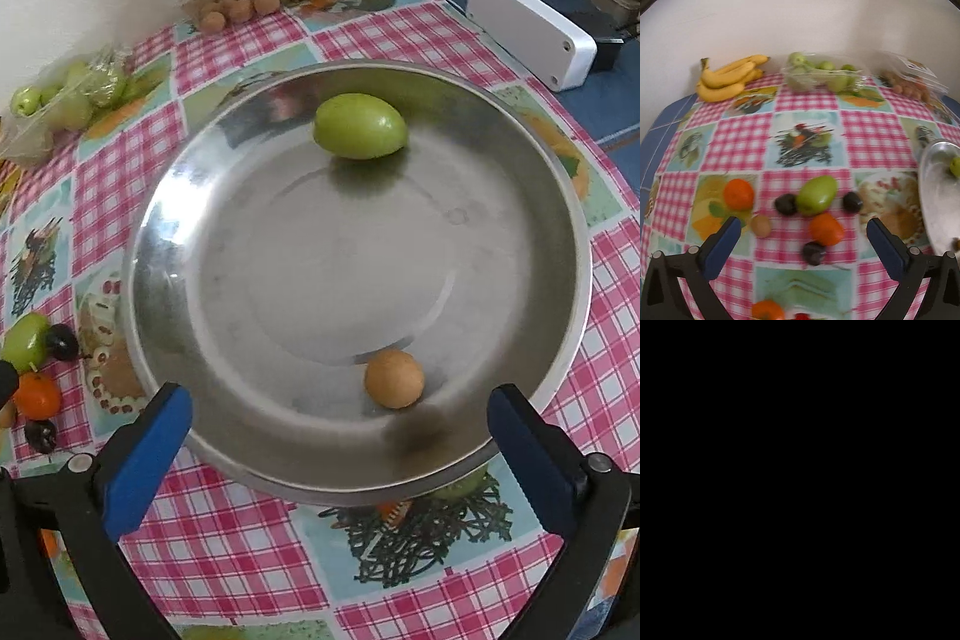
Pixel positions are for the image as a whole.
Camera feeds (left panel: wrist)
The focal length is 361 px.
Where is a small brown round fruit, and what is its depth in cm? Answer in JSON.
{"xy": [393, 378], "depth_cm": 14.5}
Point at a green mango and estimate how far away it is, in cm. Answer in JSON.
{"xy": [360, 126], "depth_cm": 17.4}
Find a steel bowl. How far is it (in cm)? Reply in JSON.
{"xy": [567, 210], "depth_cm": 13.9}
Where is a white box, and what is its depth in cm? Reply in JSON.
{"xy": [530, 31], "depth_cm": 18.6}
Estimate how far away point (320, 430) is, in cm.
16.0
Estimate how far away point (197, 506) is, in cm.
15.8
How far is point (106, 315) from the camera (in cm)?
20.9
